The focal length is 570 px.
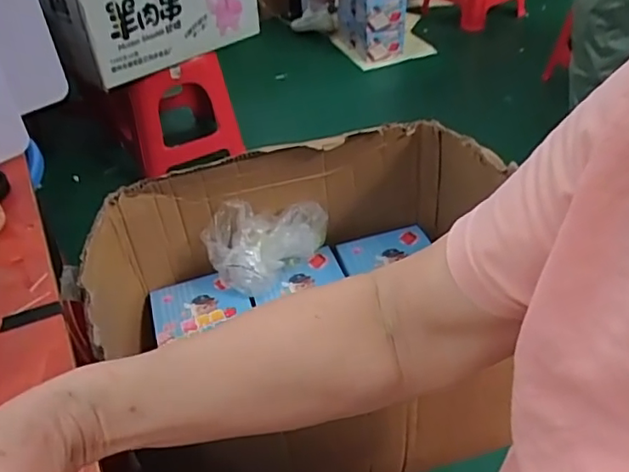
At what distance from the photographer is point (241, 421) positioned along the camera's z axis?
321mm

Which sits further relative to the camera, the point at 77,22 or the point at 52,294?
the point at 77,22

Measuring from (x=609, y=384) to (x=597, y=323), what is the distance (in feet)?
0.082

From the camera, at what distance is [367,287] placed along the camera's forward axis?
362 mm

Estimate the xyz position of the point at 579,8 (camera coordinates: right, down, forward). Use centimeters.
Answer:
(71.0, -61.2, 153.3)

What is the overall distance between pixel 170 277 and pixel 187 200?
0.143 metres

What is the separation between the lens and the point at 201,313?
33.05 inches

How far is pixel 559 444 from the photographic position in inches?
10.39

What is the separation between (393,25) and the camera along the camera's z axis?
2.467 meters

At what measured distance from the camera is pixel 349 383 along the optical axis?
34.2cm

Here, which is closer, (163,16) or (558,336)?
(558,336)

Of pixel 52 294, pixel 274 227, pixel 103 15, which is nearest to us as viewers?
pixel 52 294

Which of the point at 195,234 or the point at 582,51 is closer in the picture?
the point at 195,234

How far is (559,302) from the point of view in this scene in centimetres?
25.1

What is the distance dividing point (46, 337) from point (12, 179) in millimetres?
267

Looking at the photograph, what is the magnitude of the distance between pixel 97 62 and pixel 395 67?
1.383 meters

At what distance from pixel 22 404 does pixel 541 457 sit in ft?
0.809

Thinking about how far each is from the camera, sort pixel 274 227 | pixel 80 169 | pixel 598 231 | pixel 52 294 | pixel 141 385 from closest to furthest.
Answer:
pixel 598 231 < pixel 141 385 < pixel 52 294 < pixel 274 227 < pixel 80 169

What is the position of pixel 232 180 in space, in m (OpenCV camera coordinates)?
(-0.120, -0.082, 0.840)

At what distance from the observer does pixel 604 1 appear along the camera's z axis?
1.440 metres

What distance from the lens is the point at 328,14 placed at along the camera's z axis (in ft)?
8.899

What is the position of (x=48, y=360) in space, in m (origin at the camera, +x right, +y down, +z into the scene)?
(-0.226, 0.106, 0.486)

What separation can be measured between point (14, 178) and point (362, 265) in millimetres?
500
